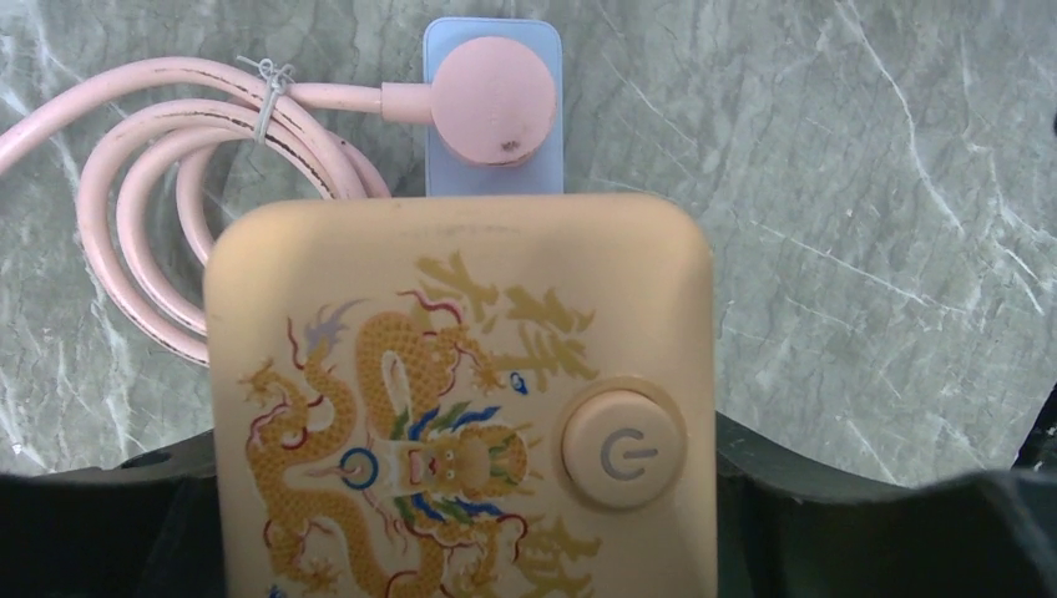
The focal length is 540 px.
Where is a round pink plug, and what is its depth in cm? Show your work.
Pixel: (494, 94)
Edges: (494, 36), (494, 165)
Span in pixels = 165 - 36 = 129 px
Actual span ≈ 3.6 cm
Distance = focal length * actual span / span in pixels = 540 * 3.6 / 129 = 15.1 cm
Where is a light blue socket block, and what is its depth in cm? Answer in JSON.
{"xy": [453, 177], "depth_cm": 17.4}
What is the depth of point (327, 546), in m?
0.053
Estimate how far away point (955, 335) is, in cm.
23.1
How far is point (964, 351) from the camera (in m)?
0.233
